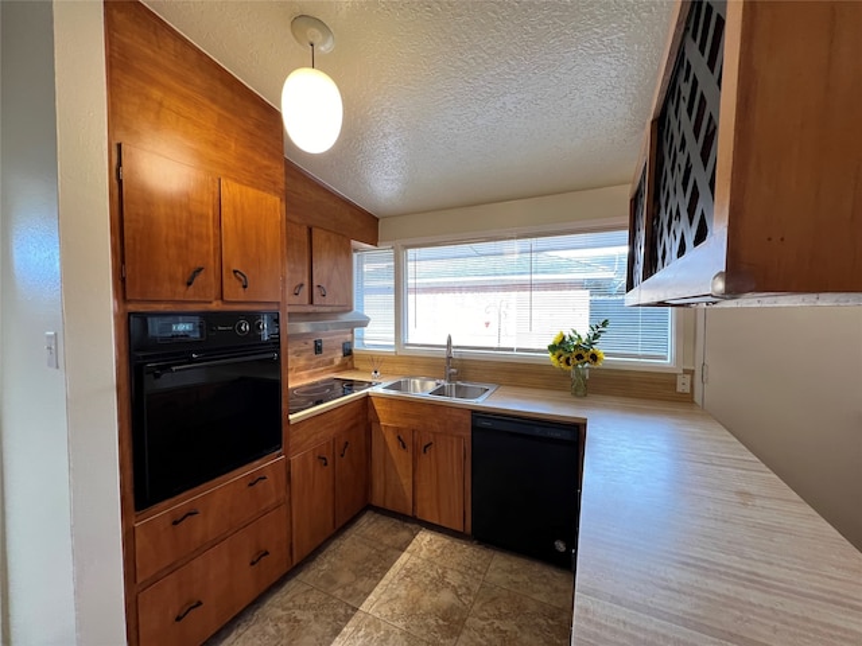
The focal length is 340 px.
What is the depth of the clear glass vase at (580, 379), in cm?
221.3
